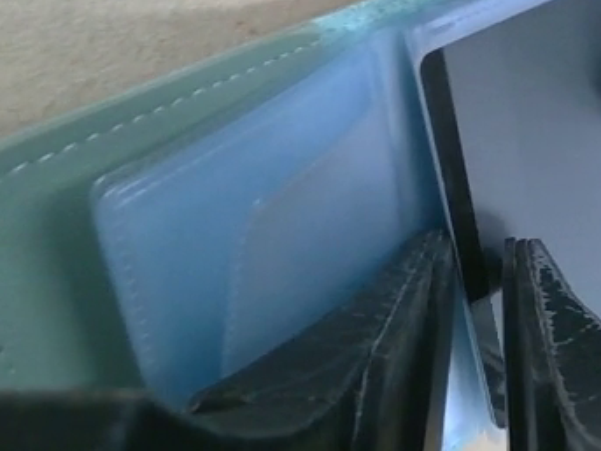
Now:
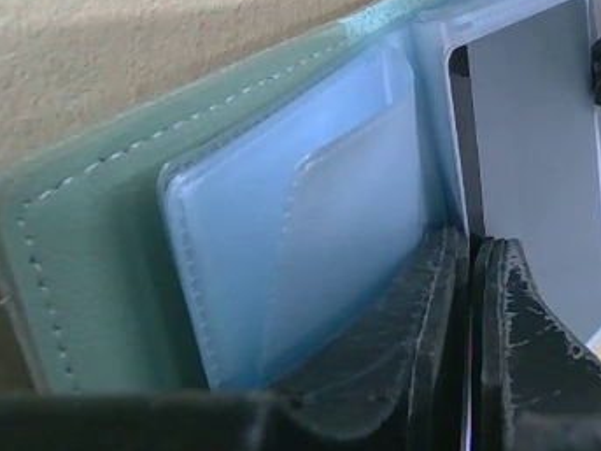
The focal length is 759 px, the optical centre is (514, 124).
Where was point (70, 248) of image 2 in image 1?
moved
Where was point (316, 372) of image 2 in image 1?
on the gripper
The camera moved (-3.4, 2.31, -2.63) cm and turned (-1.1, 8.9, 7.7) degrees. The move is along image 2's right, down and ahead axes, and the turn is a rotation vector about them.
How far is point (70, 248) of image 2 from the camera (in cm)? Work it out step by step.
In image 1: it moved, so can't triangulate
Depth ≈ 8.9 cm
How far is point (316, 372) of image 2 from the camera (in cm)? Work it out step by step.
In image 1: it moves with the camera, so can't triangulate
Depth ≈ 8.1 cm
